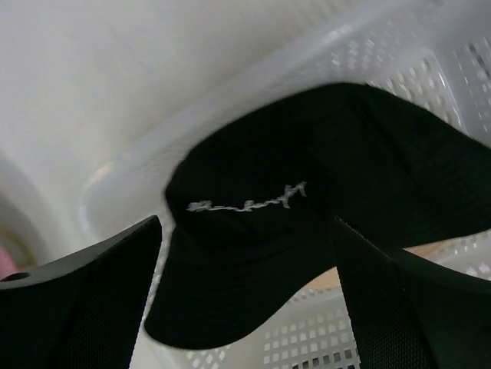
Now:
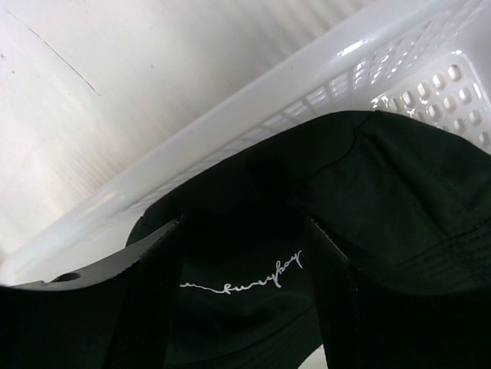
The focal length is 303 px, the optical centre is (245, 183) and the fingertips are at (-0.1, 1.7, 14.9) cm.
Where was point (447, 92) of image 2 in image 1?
[420, 79]
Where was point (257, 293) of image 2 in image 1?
[270, 211]
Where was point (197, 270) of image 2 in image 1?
[226, 185]
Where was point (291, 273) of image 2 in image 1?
[298, 199]
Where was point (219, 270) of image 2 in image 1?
[242, 187]
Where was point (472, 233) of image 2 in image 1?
[431, 178]
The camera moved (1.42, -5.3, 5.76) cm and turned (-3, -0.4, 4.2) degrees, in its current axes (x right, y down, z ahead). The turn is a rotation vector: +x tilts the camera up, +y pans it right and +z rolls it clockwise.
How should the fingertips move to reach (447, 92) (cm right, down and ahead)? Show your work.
In image 1: (420, 79)
Lens distortion: small
With the camera's turn undone = (420, 79) rotated by (3, 0.4, -4.2) degrees = (418, 47)
Disparity in y = 47 - 92 = -45 px
Pixels from centre = 47 - 183 = -136 px
Depth = (focal length * move down - pixels from centre * move ahead) / disparity = (303 * (-5.3) - (-136) * 5.76) / (-45) = (-1605.9 - (-783.36)) / (-45) = -822.54 / (-45) = 18.3 cm
Right of the camera ~ 12.4 cm
Down from the camera ~ -5.5 cm
From the fingertips = (right, down, depth) - fingertips = (12.4, -5.5, 18.3) - (-0.1, 1.7, 14.9) = (12.5, -7.2, 3.4) cm
Between the fingers? no
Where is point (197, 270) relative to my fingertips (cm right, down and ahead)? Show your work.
In image 1: (226, 185)
Lens distortion: small
With the camera's turn undone = (226, 185) rotated by (3, 0.4, -4.2) degrees = (228, 170)
Disparity in y = 170 - 270 = -100 px
Pixels from centre = 170 - 183 = -13 px
Depth = (focal length * move down - pixels from centre * move ahead) / disparity = (303 * (-5.3) - (-13) * 5.76) / (-100) = (-1605.9 - (-74.88)) / (-100) = -1531.02 / (-100) = 15.3 cm
Right of the camera = (x - centre x) * depth / focal length = (197 - 245) * 15.3 / 303 = -2.4 cm
Down from the camera = (y - centre y) * depth / focal length = (270 - 183) * 15.3 / 303 = 4.4 cm
From the fingertips = (right, down, depth) - fingertips = (-2.4, 4.4, 15.3) - (-0.1, 1.7, 14.9) = (-2.3, 2.7, 0.4) cm
Between the fingers? no
